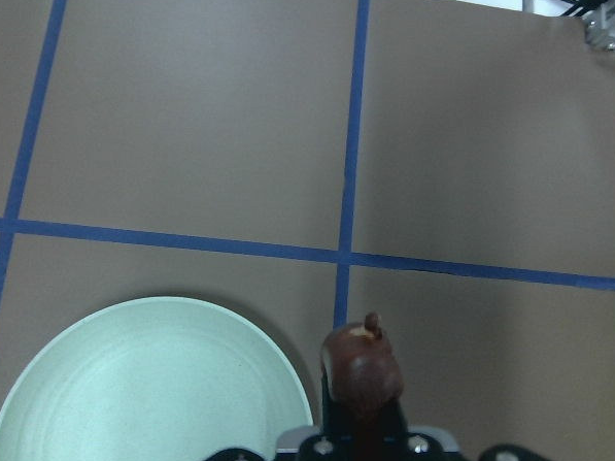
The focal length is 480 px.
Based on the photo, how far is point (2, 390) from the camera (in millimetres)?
323

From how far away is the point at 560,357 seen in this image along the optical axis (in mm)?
372

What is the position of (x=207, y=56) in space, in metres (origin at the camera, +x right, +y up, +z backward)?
(-0.080, 0.139, -0.385)

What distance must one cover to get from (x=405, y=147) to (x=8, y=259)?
0.307m

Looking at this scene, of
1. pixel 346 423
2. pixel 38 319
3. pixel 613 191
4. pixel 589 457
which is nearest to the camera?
pixel 346 423

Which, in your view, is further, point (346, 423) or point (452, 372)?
point (452, 372)

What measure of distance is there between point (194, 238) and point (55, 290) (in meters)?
0.101

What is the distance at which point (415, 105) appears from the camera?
1.305 ft

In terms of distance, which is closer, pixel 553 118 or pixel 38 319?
pixel 38 319

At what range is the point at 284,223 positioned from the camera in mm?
367

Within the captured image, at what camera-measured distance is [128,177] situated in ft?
1.181

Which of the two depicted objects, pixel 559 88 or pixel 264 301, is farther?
pixel 559 88

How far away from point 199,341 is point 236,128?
16.5 cm

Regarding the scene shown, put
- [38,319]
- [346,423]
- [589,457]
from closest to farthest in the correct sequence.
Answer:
[346,423], [38,319], [589,457]

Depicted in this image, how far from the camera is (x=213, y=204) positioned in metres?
0.363

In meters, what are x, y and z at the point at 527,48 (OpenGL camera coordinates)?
(0.197, 0.162, -0.420)

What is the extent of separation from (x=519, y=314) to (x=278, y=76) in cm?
27.2

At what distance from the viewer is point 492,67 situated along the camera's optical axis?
41.2cm

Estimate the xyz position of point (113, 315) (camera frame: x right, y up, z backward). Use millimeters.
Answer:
(-128, -56, -319)

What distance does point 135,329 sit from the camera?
331 mm

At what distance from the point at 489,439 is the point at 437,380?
5.9cm

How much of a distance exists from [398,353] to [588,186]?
0.221 m

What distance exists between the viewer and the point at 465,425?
13.92 inches
